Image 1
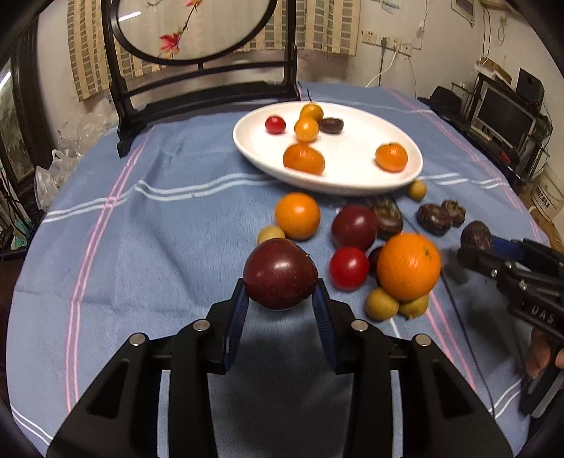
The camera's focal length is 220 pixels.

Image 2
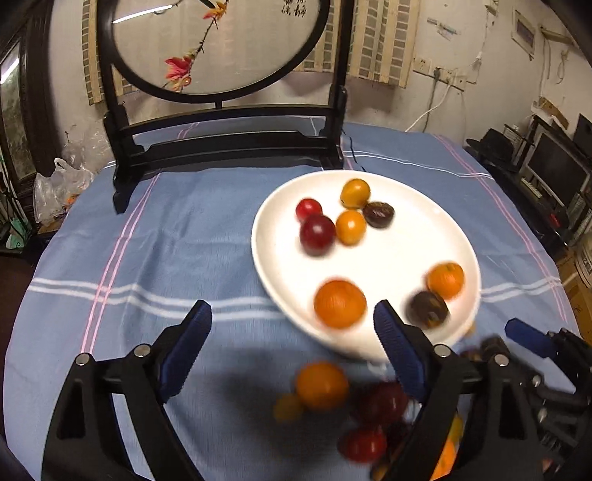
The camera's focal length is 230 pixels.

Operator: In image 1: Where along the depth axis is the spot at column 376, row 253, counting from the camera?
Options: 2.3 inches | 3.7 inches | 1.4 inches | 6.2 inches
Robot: 6.2 inches
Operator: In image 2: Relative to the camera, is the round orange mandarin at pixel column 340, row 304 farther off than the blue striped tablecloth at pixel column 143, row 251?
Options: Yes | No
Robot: No
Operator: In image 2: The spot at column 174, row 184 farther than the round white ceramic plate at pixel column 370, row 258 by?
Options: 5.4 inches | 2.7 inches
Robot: 2.7 inches
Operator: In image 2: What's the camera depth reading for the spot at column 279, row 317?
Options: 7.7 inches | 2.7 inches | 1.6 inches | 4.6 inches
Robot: 7.7 inches
